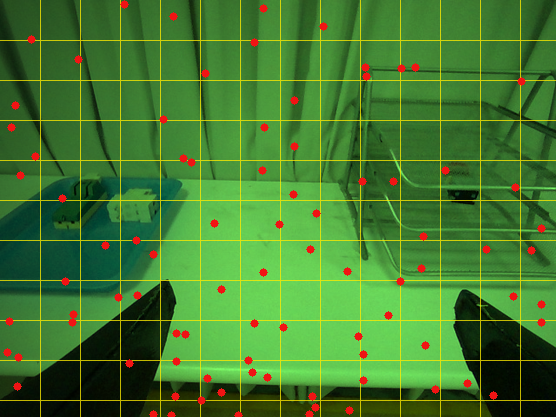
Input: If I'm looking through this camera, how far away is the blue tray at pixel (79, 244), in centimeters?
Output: 55.5 cm
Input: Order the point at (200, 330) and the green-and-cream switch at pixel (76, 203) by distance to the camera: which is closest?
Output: The point at (200, 330)
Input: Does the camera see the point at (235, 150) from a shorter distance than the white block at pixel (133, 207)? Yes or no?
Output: No
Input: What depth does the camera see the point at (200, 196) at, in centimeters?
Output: 70.8 cm
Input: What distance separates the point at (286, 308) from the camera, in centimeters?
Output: 45.0 cm
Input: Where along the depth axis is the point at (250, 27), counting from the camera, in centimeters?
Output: 58.7 cm
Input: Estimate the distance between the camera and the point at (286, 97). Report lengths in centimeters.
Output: 64.3 cm
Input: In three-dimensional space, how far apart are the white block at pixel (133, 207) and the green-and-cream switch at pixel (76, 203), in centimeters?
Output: 10.8 cm
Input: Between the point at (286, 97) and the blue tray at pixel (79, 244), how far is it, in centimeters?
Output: 43.6 cm
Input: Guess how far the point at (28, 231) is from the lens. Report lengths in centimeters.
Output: 58.4 cm
